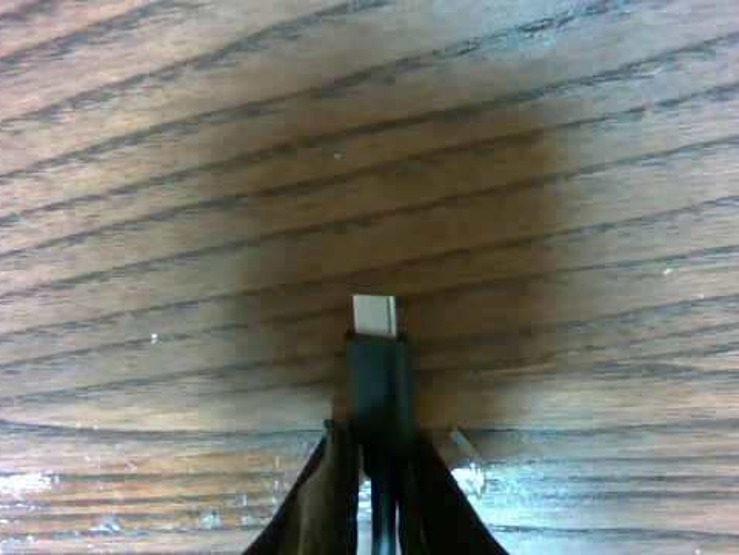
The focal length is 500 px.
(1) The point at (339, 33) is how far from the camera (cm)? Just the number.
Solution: 7.8
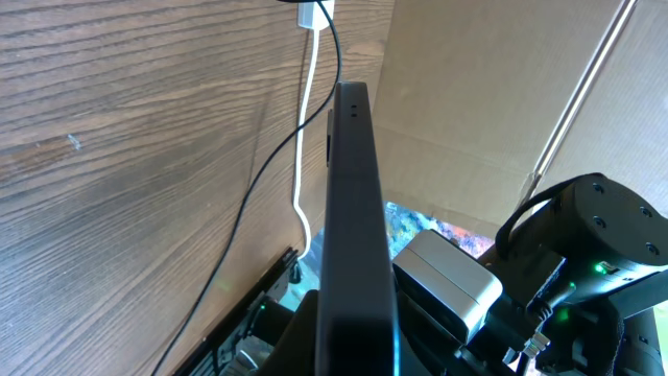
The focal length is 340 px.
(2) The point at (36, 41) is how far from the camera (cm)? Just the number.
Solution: 19.6
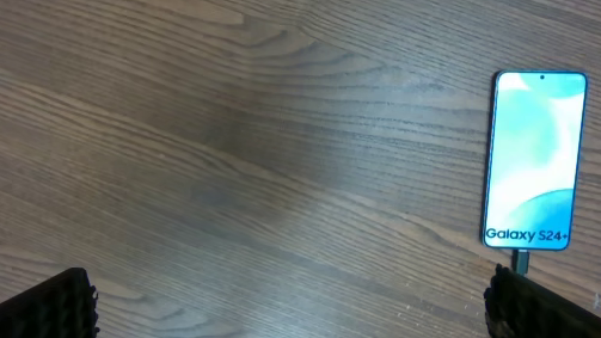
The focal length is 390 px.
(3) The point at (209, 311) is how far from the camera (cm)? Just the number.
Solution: 38.1
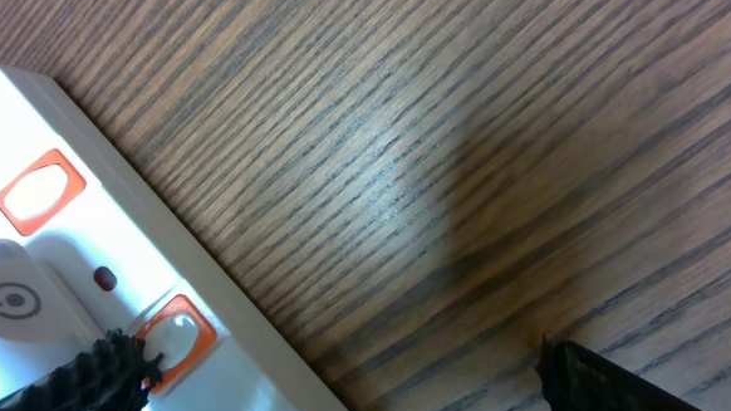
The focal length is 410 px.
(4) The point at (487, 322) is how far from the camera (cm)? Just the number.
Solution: 10.8
